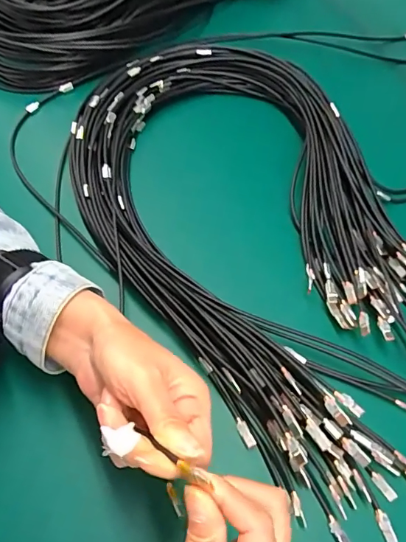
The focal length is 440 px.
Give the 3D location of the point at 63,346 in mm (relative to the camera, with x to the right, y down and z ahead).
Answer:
(-95, 53, 289)

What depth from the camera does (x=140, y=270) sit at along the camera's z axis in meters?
0.40

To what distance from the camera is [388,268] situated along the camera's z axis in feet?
1.41

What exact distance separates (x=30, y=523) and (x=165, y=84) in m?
0.49

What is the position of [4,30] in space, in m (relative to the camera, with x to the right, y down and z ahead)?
(-0.239, -0.282, 0.562)

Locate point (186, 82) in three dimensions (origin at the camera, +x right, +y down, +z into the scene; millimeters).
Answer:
(-21, -223, 566)

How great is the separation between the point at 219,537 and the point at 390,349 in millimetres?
257

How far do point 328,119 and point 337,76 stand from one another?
20.1cm

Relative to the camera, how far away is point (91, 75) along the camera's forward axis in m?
0.56

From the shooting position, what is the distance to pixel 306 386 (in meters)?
0.34

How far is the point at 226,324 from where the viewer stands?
0.36m

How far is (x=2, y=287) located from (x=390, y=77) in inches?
23.07

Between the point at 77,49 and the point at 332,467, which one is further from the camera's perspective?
the point at 77,49

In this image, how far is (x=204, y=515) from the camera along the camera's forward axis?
0.634 feet

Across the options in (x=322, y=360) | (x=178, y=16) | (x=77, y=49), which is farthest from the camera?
(x=178, y=16)

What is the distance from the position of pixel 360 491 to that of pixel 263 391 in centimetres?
10.3

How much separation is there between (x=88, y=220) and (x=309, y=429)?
279mm

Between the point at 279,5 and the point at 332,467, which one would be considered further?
the point at 279,5

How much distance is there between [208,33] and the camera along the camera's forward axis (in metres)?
0.63

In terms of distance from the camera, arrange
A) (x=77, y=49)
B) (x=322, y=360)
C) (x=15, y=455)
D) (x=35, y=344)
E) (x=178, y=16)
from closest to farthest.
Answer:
(x=35, y=344)
(x=15, y=455)
(x=322, y=360)
(x=77, y=49)
(x=178, y=16)

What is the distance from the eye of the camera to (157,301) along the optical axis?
1.252 ft

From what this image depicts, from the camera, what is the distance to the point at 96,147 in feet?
1.57

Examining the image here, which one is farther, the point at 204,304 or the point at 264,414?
the point at 204,304
